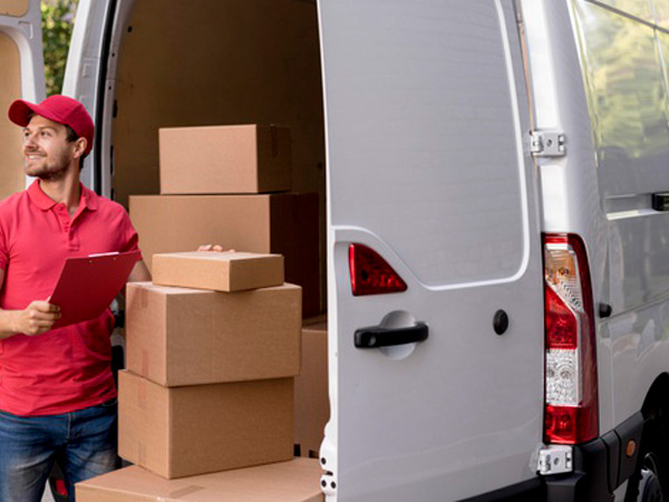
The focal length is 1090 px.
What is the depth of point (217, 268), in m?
3.10
